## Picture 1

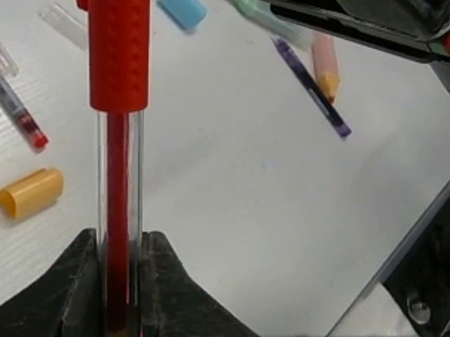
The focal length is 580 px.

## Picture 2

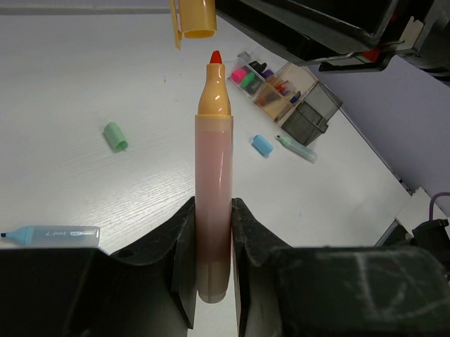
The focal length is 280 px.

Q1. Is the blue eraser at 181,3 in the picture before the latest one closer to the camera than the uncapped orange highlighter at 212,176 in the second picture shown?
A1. no

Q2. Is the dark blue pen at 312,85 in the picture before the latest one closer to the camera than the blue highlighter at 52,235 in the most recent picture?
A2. no

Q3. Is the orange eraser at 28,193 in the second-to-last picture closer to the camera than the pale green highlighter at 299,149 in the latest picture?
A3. yes

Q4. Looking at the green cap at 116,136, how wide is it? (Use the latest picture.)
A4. ~2.8 centimeters

